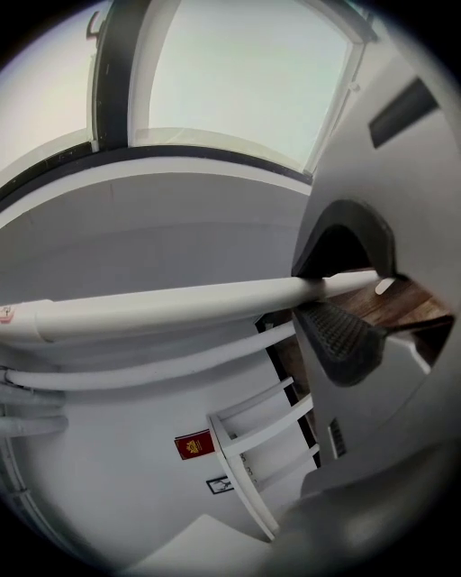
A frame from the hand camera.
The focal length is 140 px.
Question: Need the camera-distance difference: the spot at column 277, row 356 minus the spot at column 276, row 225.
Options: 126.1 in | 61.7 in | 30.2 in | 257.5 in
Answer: 30.2 in

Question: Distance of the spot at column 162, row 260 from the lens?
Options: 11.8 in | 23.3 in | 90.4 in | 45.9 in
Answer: 11.8 in

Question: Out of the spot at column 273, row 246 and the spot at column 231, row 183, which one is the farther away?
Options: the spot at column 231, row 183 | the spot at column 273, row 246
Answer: the spot at column 273, row 246

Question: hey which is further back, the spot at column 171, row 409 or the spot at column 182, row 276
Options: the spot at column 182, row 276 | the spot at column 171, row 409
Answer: the spot at column 171, row 409

